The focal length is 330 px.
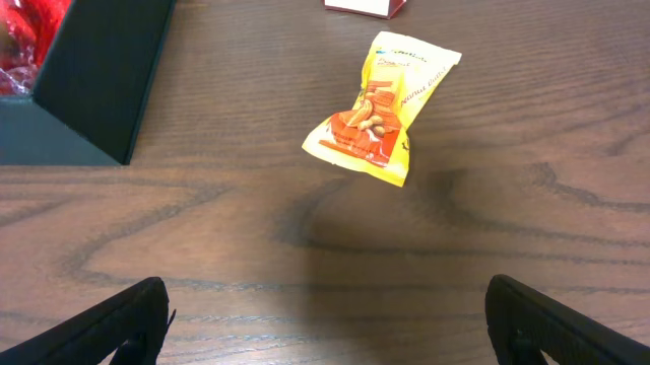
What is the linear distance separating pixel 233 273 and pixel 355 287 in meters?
0.075

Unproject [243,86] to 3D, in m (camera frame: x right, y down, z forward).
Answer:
(-0.061, -0.073, 0.255)

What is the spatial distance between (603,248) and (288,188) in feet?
0.643

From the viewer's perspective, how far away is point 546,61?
252mm

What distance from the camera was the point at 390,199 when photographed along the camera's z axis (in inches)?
8.42

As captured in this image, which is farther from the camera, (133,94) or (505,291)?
(133,94)

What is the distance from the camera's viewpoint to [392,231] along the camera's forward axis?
0.206 meters

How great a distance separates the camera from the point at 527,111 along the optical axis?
23.5 cm

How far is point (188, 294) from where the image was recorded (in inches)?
7.72

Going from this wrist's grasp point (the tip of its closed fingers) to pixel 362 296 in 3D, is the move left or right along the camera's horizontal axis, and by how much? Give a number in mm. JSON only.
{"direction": "right", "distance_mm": 23}

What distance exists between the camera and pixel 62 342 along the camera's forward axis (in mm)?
62

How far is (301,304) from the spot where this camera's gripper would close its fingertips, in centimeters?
10.4

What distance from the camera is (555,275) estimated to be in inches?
7.53

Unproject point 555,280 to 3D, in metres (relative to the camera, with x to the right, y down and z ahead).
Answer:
(0.136, 0.058, 0.190)

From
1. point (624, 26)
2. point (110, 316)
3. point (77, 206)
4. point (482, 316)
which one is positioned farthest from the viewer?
point (624, 26)

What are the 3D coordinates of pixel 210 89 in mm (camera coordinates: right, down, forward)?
(-86, -71, 255)

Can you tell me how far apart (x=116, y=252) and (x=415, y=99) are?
224 mm

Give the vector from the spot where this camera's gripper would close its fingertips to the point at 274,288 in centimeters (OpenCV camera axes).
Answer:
(-2.8, 2.9, 10.1)

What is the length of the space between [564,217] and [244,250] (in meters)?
0.201

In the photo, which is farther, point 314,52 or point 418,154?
point 314,52

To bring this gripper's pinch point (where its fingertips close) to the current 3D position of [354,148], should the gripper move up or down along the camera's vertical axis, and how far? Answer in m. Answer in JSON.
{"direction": "up", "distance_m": 0.054}

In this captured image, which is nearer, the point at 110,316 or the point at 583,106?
the point at 110,316

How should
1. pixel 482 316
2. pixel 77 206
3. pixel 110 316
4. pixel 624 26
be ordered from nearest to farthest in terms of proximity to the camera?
1. pixel 110 316
2. pixel 482 316
3. pixel 77 206
4. pixel 624 26

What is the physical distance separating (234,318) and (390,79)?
17.2cm

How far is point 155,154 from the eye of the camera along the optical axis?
0.235 m

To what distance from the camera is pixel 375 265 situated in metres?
0.198

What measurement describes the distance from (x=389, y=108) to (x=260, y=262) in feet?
0.402
